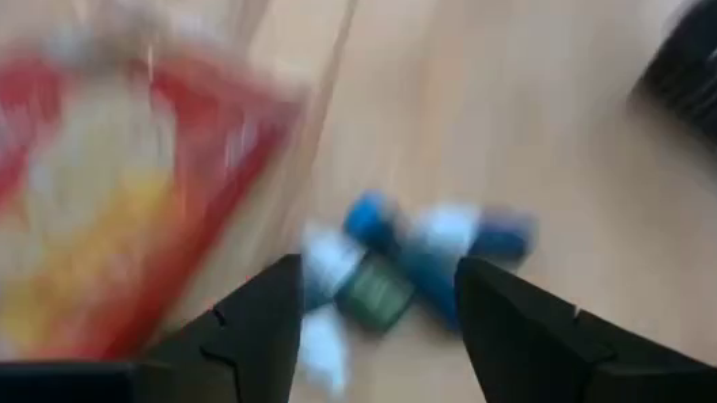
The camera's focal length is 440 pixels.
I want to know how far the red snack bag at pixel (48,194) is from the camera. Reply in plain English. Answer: From where the picture was taken, the red snack bag at pixel (48,194) is about 5.2 in away.
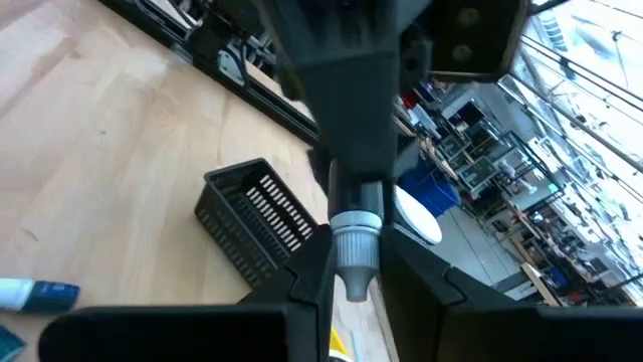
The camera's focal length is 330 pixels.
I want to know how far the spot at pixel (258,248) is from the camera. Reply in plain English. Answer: From where the picture was taken, the spot at pixel (258,248) is about 11.8 in away.
